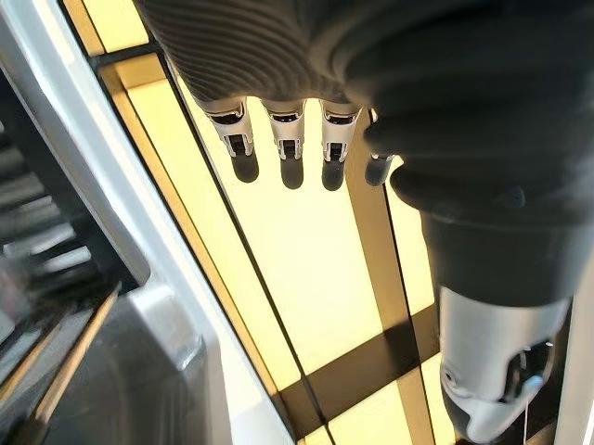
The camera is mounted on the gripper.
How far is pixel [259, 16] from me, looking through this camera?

62 millimetres

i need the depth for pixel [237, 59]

75 millimetres

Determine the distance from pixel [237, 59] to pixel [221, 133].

63 millimetres

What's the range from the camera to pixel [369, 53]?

57 millimetres

